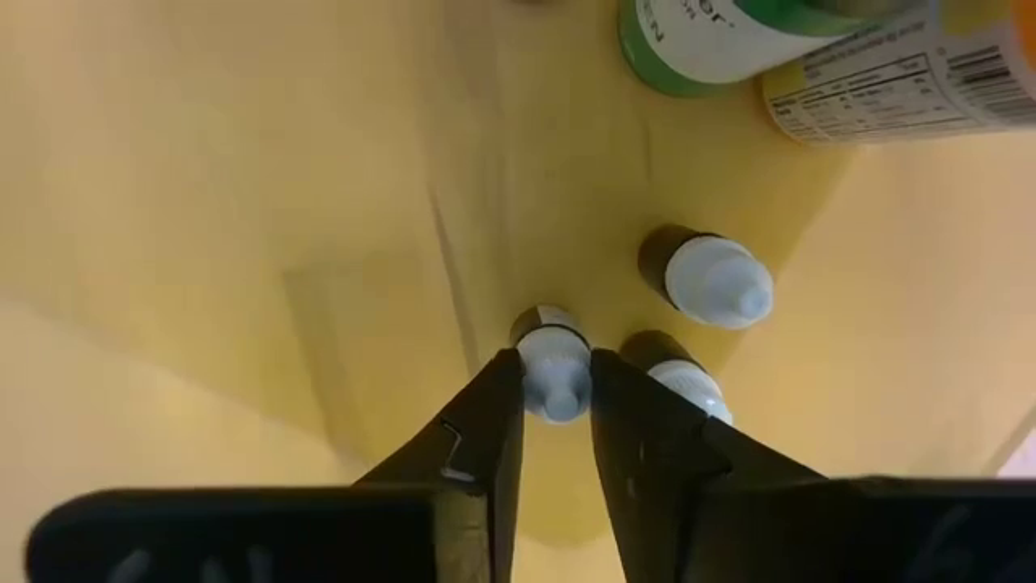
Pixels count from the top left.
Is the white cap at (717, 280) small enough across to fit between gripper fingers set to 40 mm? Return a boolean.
True
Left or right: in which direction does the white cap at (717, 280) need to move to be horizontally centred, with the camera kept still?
left
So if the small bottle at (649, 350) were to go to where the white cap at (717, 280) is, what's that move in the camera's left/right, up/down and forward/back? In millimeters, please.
4 to the right; 17 up; 34 back
